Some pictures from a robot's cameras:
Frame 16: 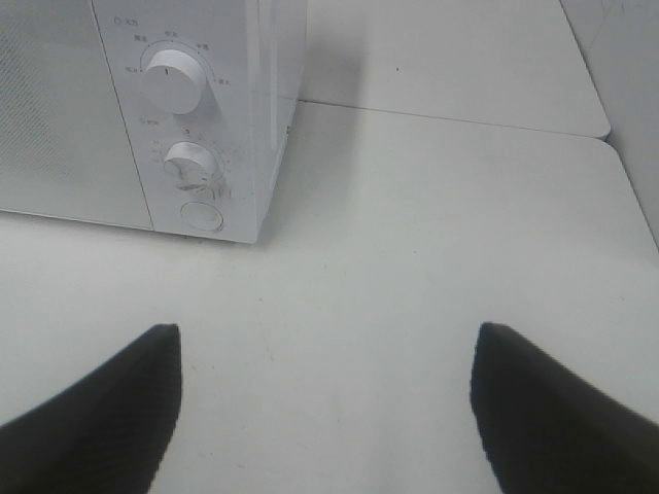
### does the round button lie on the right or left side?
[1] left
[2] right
1

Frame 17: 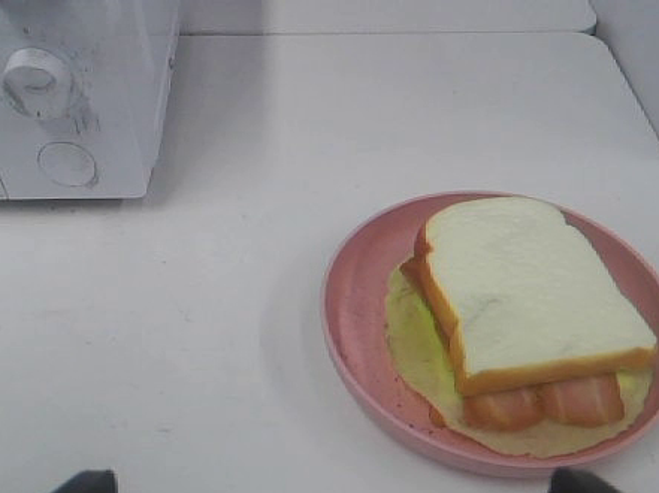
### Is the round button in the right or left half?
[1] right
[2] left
2

